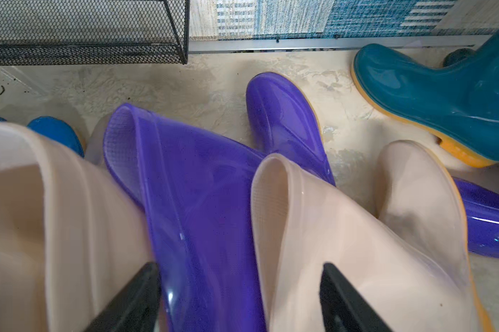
Input: If a robot sorting these two by position mixed up its rule and ordered them right-to-left instead of left-to-right, which comes first, the short teal boot located at column 498, row 103 or the low purple boot located at column 285, row 127?
a. the low purple boot
b. the short teal boot
Output: b
Input: Would pushing the low purple boot located at column 285, row 127 to the right, as seen from the camera, move it toward the short teal boot located at column 498, row 103?
a. yes
b. no
Output: a
